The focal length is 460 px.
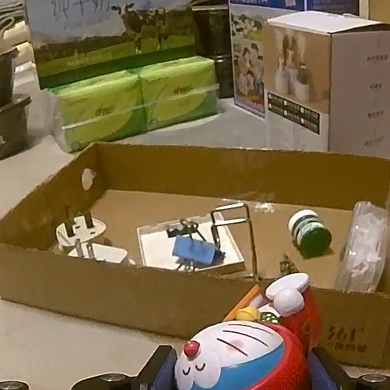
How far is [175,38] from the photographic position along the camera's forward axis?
766 mm

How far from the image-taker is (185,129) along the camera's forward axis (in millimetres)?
740

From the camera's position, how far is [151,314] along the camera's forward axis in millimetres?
333

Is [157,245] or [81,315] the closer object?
[81,315]

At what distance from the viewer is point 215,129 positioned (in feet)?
2.377

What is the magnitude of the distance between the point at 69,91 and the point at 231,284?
0.482 metres

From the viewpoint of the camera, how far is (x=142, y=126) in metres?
0.737

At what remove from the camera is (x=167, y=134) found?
72.4cm

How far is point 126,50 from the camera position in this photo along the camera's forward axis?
74.0 cm

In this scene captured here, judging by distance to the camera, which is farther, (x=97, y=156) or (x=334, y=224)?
(x=97, y=156)

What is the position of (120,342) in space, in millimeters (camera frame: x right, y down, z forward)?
(-58, 111, 341)

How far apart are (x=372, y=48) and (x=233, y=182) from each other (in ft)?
0.696

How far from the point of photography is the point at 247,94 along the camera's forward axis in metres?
0.780

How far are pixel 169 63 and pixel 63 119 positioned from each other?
0.202m

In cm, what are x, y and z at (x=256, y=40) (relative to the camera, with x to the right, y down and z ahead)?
(9.2, -24.4, 70.4)

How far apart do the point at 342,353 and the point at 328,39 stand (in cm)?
30.6

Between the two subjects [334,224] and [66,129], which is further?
[66,129]

